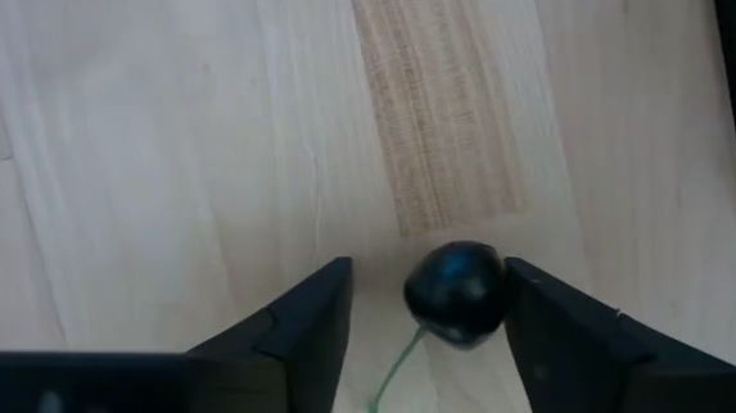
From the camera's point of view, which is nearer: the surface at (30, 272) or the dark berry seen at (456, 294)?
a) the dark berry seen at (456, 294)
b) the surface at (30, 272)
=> a) the dark berry seen at (456, 294)
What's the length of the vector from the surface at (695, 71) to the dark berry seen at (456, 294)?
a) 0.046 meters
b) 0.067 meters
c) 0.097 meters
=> c) 0.097 meters
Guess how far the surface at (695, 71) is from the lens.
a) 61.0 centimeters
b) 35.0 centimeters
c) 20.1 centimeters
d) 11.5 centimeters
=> d) 11.5 centimeters
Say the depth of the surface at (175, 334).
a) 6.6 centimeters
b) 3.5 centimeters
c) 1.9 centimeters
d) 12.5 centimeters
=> d) 12.5 centimeters
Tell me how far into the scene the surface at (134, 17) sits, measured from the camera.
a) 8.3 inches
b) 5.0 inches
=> b) 5.0 inches
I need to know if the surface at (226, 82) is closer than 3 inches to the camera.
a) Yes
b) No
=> b) No
